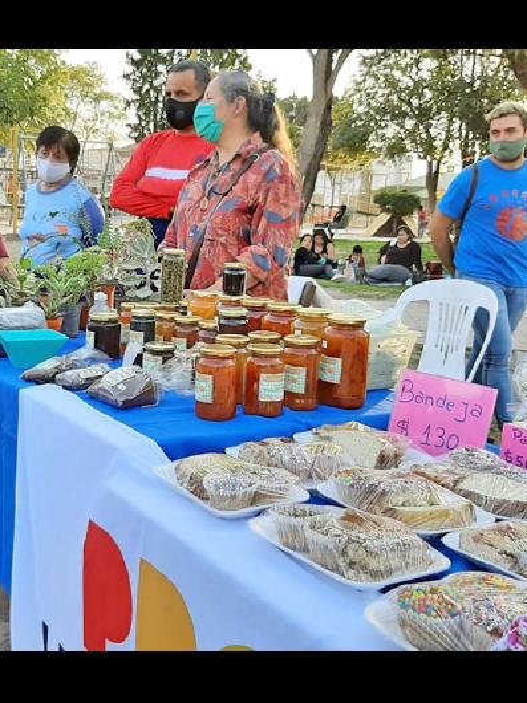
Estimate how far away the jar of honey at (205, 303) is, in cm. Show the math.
Opposite edges: (188, 305), (218, 305)
Actual size ≈ 9.4 cm
Apparent size = 218 − 188 = 30 px
Focal length ≈ 790 px
Depth = focal length × actual size ÷ apparent size = 790 × 9.4 ÷ 30 = 247.5 cm
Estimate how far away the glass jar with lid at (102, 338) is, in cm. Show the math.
Opposite edges: (112, 311), (112, 359)
Actual size ≈ 15.1 cm
Apparent size = 359 − 311 = 48 px
Depth = focal length × actual size ÷ apparent size = 790 × 15.1 ÷ 48 = 248.5 cm
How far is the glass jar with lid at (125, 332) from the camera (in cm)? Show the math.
Opposite edges: (130, 302), (121, 356)
Actual size ≈ 17.8 cm
Apparent size = √((130 − 121)² + (356 − 302)²) = 55 px
Depth = focal length × actual size ÷ apparent size = 790 × 17.8 ÷ 55 = 255.7 cm
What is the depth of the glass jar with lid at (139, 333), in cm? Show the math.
Opposite edges: (143, 307), (139, 364)
Actual size ≈ 16.7 cm
Apparent size = √((143 − 139)² + (364 − 307)²) = 57 px
Depth = focal length × actual size ÷ apparent size = 790 × 16.7 ÷ 57 = 231.5 cm
